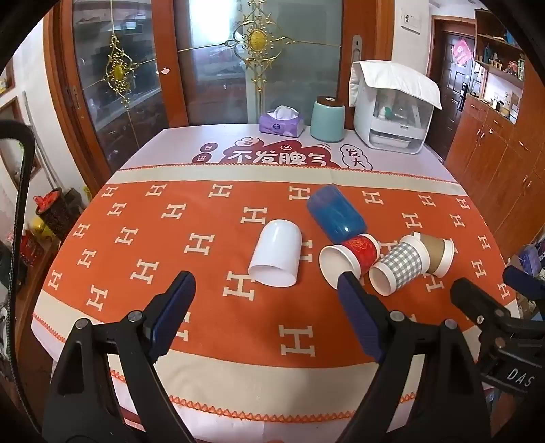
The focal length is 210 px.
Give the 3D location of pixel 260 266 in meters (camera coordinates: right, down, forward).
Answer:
(-0.009, 0.070, 0.279)

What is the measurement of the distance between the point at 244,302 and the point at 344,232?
0.631 ft

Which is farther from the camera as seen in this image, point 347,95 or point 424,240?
point 347,95

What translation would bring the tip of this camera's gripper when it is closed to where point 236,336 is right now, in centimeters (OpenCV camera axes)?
(-4.3, 13.4, 12.3)

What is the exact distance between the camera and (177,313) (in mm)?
89

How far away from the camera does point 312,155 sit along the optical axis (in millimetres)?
589

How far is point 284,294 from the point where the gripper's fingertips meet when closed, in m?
0.19

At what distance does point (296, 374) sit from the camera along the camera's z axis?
8.40 inches

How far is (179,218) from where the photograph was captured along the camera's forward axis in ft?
1.35

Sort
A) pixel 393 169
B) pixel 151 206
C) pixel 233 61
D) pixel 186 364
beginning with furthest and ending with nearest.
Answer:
pixel 233 61 → pixel 393 169 → pixel 151 206 → pixel 186 364

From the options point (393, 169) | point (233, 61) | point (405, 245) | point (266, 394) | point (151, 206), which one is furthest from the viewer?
point (233, 61)

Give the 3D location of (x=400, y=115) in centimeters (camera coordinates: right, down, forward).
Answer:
(44.3, -33.2, 53.8)

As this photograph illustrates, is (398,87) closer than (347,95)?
Yes

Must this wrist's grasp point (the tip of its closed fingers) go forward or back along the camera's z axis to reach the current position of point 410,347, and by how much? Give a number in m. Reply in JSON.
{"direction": "back", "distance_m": 0.078}

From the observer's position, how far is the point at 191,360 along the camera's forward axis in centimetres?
22.3

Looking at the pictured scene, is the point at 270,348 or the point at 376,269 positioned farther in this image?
the point at 376,269

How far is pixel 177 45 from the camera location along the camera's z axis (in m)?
0.55

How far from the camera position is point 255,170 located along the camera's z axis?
52.8 cm

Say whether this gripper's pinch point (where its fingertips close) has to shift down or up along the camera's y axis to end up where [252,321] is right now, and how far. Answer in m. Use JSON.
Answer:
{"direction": "down", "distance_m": 0.117}

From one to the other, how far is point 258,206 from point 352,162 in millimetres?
325

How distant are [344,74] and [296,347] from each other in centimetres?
83.7

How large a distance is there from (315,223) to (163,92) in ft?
2.58

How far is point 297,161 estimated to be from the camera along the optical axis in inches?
22.17

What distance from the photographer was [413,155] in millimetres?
623

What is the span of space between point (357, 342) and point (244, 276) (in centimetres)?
20.4

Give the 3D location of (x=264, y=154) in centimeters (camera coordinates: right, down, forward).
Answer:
(-0.8, -17.2, 58.8)

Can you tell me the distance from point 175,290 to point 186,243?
29.5 cm
